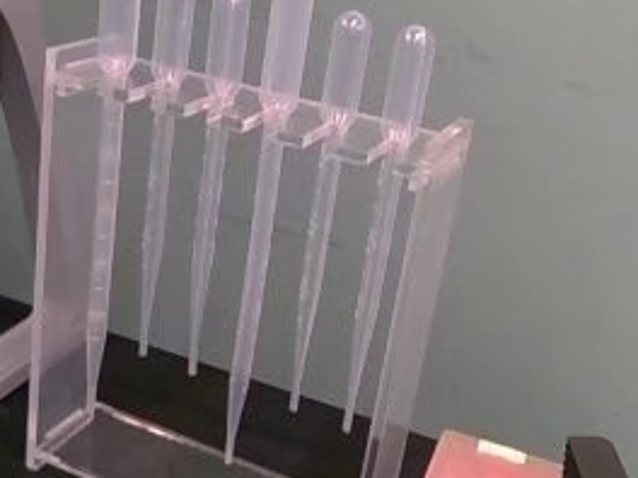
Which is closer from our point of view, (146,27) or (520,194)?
(520,194)

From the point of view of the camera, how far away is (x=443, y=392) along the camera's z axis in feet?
2.659

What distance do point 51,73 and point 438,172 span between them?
0.149m

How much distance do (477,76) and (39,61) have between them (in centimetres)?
38.1

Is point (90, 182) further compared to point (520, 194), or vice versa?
point (520, 194)

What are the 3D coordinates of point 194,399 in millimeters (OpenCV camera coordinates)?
(-63, 80, 485)

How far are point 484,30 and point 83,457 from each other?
0.428 m

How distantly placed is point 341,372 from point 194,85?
50.8 centimetres

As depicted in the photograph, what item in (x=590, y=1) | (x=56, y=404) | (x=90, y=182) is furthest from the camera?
(x=590, y=1)

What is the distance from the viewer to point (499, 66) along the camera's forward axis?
0.699 metres

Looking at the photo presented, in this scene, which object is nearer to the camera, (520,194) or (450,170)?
(450,170)

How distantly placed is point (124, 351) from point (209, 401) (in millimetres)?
76

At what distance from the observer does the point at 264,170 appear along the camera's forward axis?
0.352 meters

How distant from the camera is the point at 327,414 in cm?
50.3

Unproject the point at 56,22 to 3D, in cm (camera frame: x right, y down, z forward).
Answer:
(-22.6, -18.7, 80.5)

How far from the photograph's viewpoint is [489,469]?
0.379m

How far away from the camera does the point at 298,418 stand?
497 mm

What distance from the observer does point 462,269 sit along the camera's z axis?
0.764 meters

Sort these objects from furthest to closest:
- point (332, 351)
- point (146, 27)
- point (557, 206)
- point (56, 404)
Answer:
point (332, 351)
point (146, 27)
point (557, 206)
point (56, 404)

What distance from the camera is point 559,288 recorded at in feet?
2.435

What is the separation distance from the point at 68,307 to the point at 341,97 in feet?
0.512

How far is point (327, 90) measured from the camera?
13.00 inches

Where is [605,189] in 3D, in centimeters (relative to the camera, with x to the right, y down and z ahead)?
(21.0, -3.7, 70.3)
